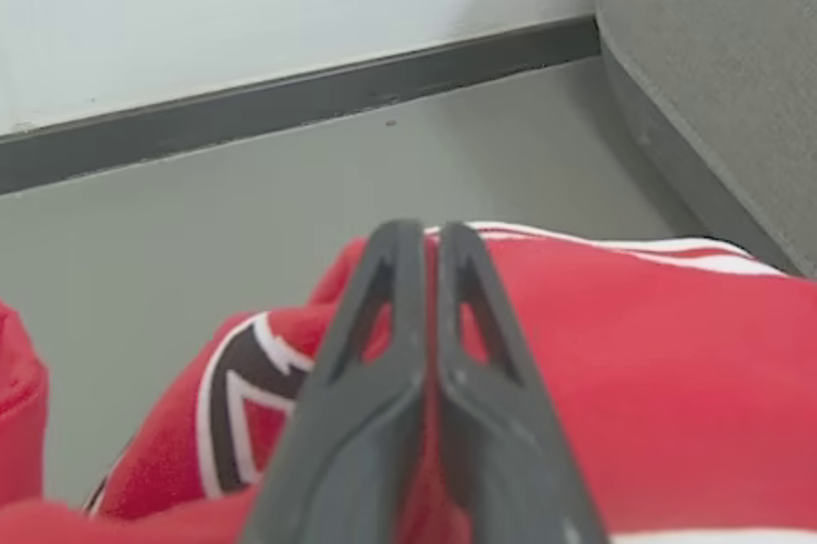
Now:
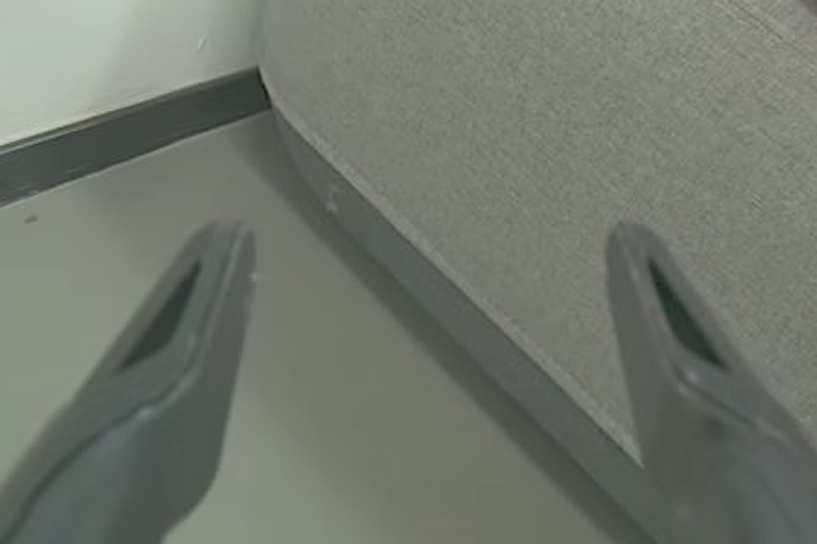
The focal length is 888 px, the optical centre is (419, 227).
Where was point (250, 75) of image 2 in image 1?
[586, 19]
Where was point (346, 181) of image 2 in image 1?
[663, 115]
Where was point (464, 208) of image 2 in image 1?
[774, 144]
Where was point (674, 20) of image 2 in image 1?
out of view
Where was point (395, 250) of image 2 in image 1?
[701, 183]
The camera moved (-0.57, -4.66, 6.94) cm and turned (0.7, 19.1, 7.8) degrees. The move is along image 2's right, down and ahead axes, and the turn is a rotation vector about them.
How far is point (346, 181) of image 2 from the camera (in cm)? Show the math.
In image 1: (663, 115)
Lens distortion: small
With the camera's turn undone = (663, 115) rotated by (-0.7, -19.1, -7.8) degrees = (346, 118)
Parallax in y = 118 - 181 = -63 px
Pixels from centre = 118 - 227 = -109 px
Depth = (focal length × move down - pixels from centre × move ahead) / parallax = (888 × (-4.66) - (-109) × 6.94) / (-63) = (-4138.08 - (-756.46)) / (-63) = -3381.62 / (-63) = 53.7 cm
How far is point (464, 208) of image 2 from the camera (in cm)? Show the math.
In image 1: (774, 144)
Lens distortion: small
With the camera's turn undone = (774, 144) rotated by (-0.7, -19.1, -7.8) degrees = (449, 136)
Parallax in y = 136 - 208 = -72 px
Pixels from centre = 136 - 227 = -91 px
Depth = (focal length × move down - pixels from centre × move ahead) / parallax = (888 × (-4.66) - (-91) × 6.94) / (-72) = (-4138.08 - (-631.54)) / (-72) = -3506.54 / (-72) = 48.7 cm
